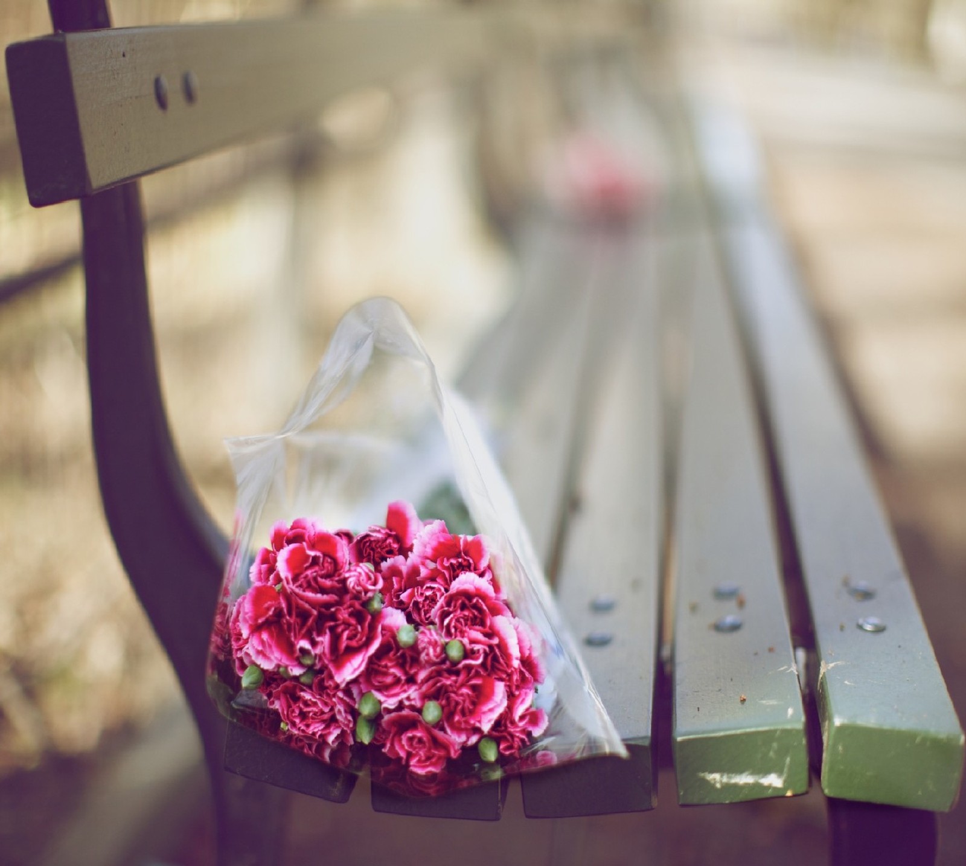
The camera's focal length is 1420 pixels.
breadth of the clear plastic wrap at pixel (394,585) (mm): 320
